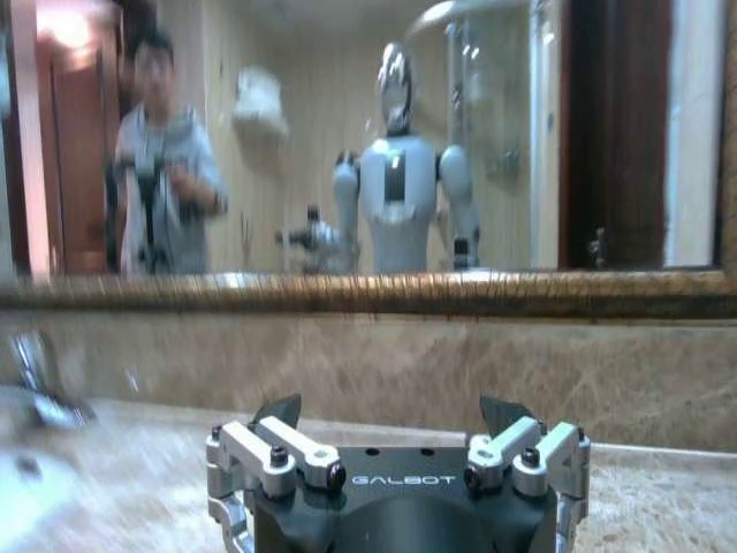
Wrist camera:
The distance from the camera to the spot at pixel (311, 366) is forty-two centimetres.
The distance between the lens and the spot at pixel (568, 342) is thirty-four centimetres.
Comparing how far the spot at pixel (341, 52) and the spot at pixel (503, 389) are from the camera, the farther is the spot at pixel (341, 52).
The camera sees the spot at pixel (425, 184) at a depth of ninety-four centimetres.
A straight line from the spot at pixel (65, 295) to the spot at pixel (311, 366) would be forty centimetres long.
